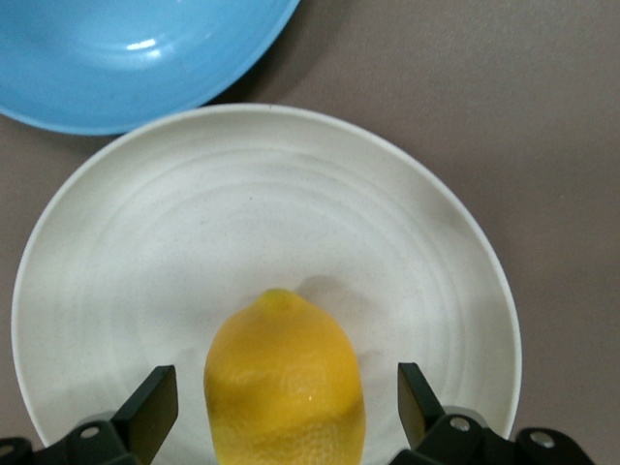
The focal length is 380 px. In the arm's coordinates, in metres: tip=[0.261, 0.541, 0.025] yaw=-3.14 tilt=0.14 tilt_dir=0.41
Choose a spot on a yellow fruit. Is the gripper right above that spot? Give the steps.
Yellow fruit: at (283, 383)
Going straight down, the gripper lands at: (287, 370)
Offset right in the image ≈ 0.005 m
Offset up in the image ≈ 0.015 m (measured parallel to the ground, though from here the point appears below the landing spot)
Image right, in the arm's axes = (cos(yaw), sin(yaw)) = (cos(-3.14), sin(-3.14)) = (-1.000, -0.002)
Image up, in the arm's axes = (-sin(yaw), cos(yaw)) = (0.002, -1.000)
Move = offset right × image right + offset up × image up = 0.005 × (-1.000, -0.002) + 0.015 × (0.002, -1.000) = (-0.005, -0.015) m
Goal = tip + move = (0.261, 0.541) + (-0.005, -0.015) = (0.256, 0.526) m
Distance to move = √((-0.005)² + (-0.015)²) = 0.016 m
Lined up (within 0.02 m)? 0.016 < 0.02, so yes
